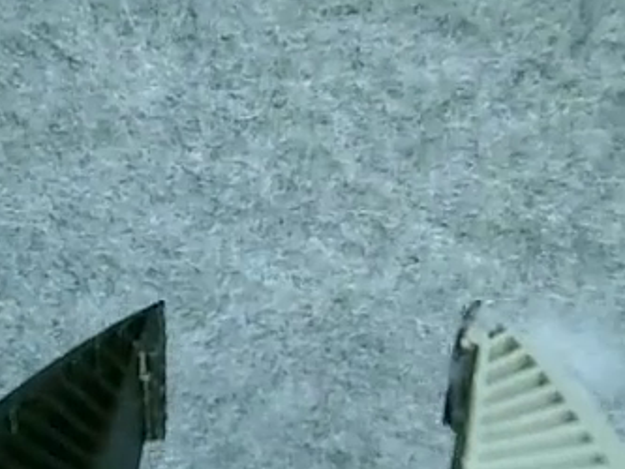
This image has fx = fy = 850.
The picture puts pixel (494,231) at a depth of 7 inches.
Pixel (119,117) is at a depth of 6 inches.
The camera is separated from pixel (201,261) by 7 inches.
In this image, the depth of pixel (226,246) is roughly 7 inches.
